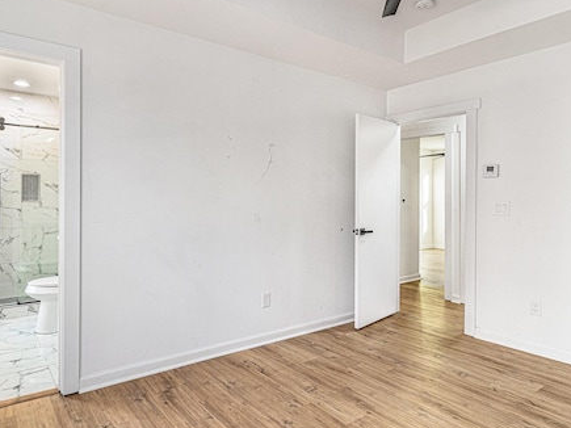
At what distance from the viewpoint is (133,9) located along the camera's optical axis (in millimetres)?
2475

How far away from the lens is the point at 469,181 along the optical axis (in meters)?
3.76

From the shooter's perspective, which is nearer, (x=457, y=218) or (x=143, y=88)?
(x=143, y=88)

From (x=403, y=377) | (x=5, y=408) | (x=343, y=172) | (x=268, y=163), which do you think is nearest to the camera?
(x=5, y=408)

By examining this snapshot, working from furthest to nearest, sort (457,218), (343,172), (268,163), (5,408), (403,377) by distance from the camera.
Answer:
(457,218) → (343,172) → (268,163) → (403,377) → (5,408)

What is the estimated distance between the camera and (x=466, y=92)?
12.3ft

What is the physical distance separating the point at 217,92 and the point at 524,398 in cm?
291

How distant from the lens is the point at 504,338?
3.58 m

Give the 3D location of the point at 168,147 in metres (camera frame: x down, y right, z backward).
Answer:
(-0.48, -0.84, -2.82)

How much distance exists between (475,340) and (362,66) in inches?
103

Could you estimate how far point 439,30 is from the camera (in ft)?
10.9

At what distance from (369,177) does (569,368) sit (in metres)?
2.12

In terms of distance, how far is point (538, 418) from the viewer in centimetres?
239

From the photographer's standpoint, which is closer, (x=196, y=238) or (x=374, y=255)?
(x=196, y=238)

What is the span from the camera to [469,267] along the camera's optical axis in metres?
3.76

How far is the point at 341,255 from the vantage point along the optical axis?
4075 mm

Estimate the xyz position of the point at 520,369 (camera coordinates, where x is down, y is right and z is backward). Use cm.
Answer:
(112, 169, -309)

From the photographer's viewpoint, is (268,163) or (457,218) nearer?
(268,163)

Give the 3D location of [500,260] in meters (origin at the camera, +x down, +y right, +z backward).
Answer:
(0.39, 1.83, -3.59)

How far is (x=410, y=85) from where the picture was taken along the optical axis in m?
4.23

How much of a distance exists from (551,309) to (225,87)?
308 centimetres

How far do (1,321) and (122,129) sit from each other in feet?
9.49

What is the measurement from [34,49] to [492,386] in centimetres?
357
